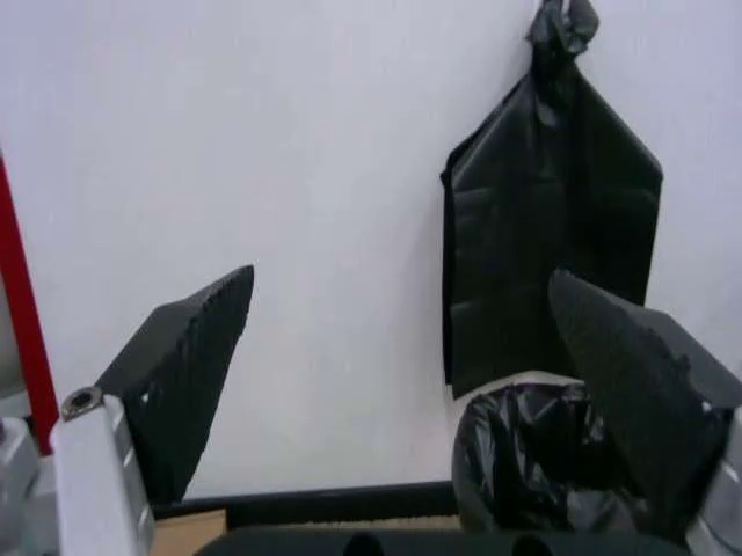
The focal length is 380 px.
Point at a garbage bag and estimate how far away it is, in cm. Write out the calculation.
Pixel: (552, 185)
Endpoints: (444, 198), (659, 198)
Span in pixels = 659 - 444 = 215 px
Physical span ≈ 29.2 cm
Distance = focal length · physical span / span in pixels = 380 · 29.2 / 215 = 51.6 cm
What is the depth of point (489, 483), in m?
0.411
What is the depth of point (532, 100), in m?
0.517
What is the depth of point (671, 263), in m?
0.599
